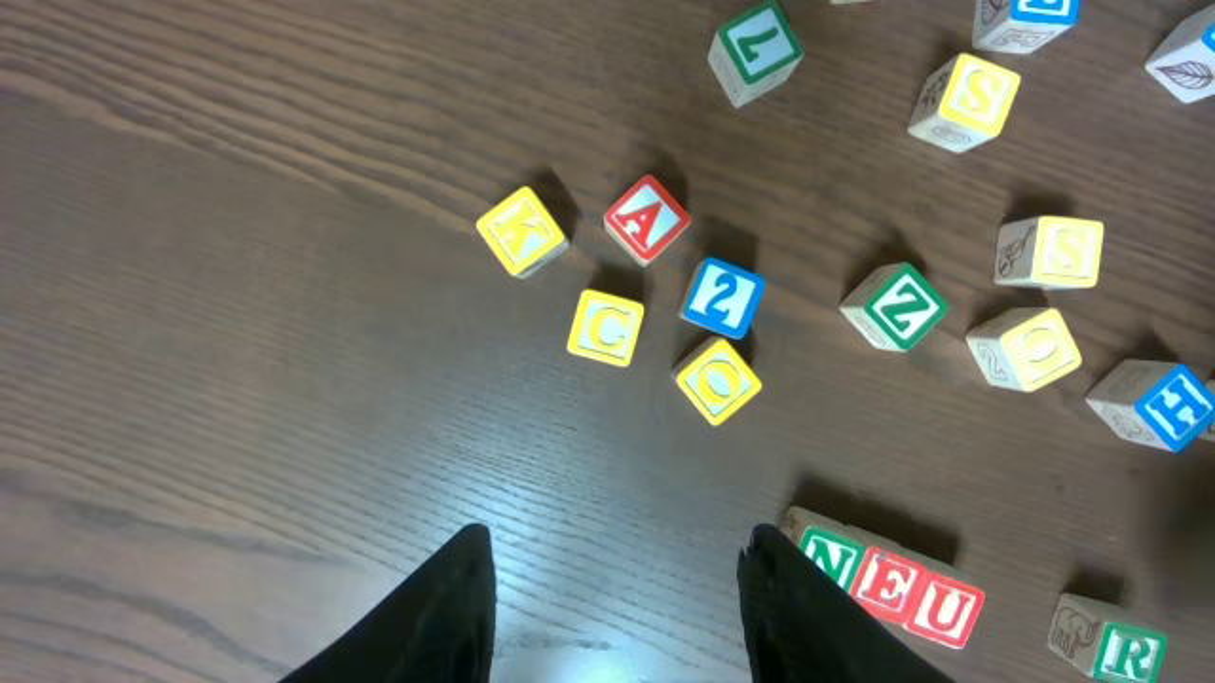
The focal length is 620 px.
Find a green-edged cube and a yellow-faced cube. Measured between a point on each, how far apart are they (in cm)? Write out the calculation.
Green-edged cube: pixel (893, 306), depth ≈ 27.8 cm
Yellow-faced cube: pixel (718, 382), depth ≈ 28.1 cm
Offset in the image plane ≈ 8.6 cm
Depth offset = 28.1 − 27.8 = 0.3 cm
Straight-line distance = √(offset in the image plane² + depth offset²) = √(8.6² + 0.3²) = 8.6 cm
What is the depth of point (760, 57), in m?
0.274
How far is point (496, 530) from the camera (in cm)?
31.6
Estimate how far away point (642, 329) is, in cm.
31.0
